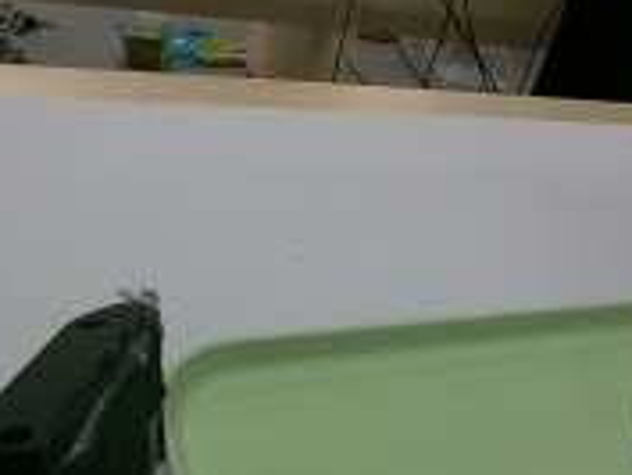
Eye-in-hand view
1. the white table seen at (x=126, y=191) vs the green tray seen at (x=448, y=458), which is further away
The white table, it's more distant.
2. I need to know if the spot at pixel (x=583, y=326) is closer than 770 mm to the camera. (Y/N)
Y
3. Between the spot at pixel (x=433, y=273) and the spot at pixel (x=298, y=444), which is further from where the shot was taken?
The spot at pixel (x=433, y=273) is further.
